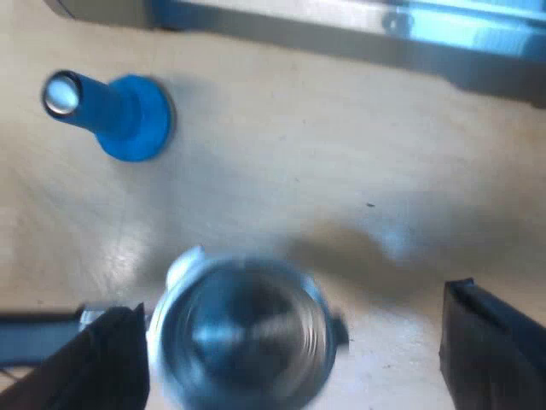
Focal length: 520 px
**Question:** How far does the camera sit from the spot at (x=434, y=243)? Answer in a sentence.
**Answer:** By my estimate, the spot at (x=434, y=243) is 27.2 centimeters from the camera.

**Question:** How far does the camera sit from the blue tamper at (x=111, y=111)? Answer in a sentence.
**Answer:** By my estimate, the blue tamper at (x=111, y=111) is 27.4 centimeters from the camera.

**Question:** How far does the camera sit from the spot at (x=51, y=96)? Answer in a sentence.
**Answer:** By my estimate, the spot at (x=51, y=96) is 25.5 centimeters from the camera.

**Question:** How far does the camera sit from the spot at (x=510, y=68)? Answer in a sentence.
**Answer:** By my estimate, the spot at (x=510, y=68) is 25.6 centimeters from the camera.

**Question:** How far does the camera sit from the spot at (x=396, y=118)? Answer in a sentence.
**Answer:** By my estimate, the spot at (x=396, y=118) is 27.6 centimeters from the camera.

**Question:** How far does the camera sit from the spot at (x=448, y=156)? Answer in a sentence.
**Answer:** By my estimate, the spot at (x=448, y=156) is 26.9 centimeters from the camera.

